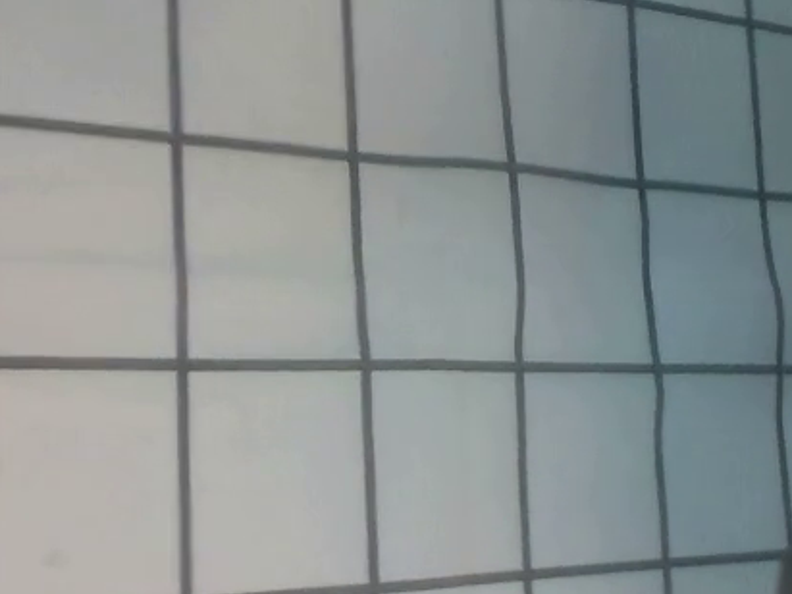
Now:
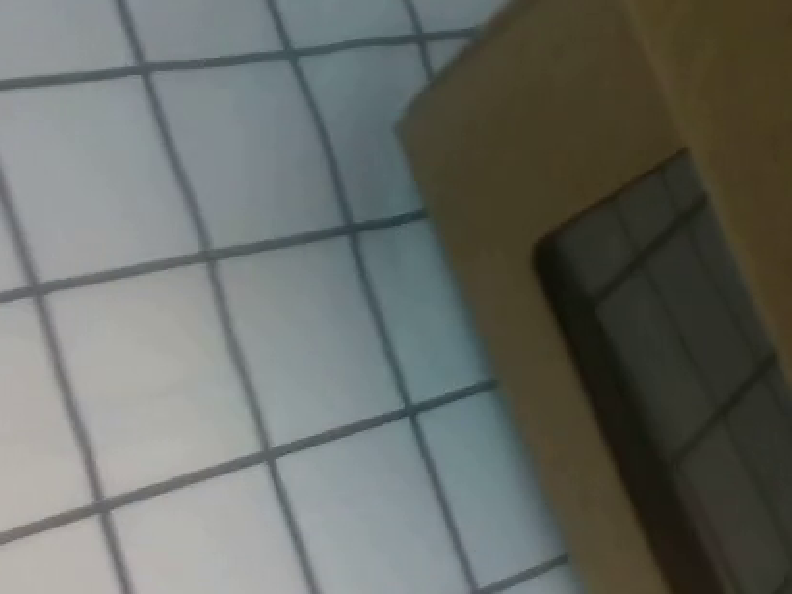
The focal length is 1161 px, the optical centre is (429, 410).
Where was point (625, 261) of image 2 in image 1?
out of view
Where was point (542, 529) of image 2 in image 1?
out of view
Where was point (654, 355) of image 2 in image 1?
out of view
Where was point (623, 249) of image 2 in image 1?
out of view
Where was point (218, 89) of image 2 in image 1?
out of view
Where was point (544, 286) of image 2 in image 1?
out of view
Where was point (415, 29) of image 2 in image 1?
out of view
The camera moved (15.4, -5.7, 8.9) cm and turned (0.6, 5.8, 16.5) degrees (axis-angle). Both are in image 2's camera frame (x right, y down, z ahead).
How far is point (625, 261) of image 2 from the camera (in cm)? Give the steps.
Same point in image 1: out of view, so can't triangulate
Depth by eye ≈ 26.2 cm
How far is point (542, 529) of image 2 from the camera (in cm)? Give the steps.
Same point in image 1: out of view, so can't triangulate
Depth by eye ≈ 31.1 cm
